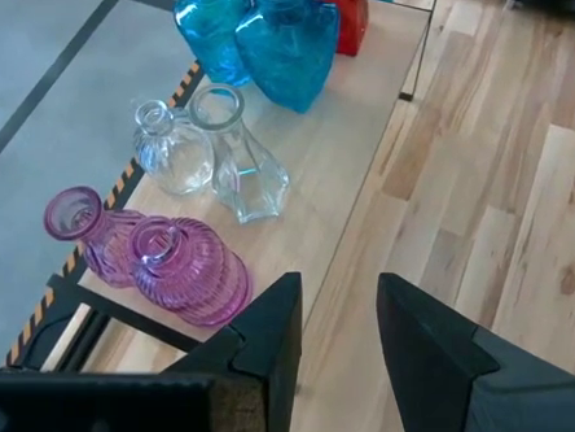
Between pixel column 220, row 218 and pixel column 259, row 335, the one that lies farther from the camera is pixel column 220, row 218.
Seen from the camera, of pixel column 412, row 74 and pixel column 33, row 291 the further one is pixel column 33, row 291.
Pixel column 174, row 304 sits 264 mm from the camera.
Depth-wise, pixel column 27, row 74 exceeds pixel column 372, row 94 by 1440 mm.
